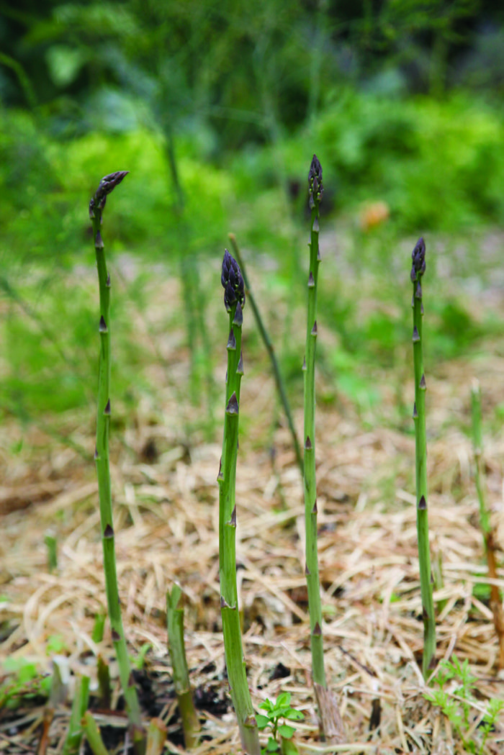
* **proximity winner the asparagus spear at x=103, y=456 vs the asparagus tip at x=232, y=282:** asparagus tip
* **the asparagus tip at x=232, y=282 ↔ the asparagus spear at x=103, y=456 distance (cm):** 11.1
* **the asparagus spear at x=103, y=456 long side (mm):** 272
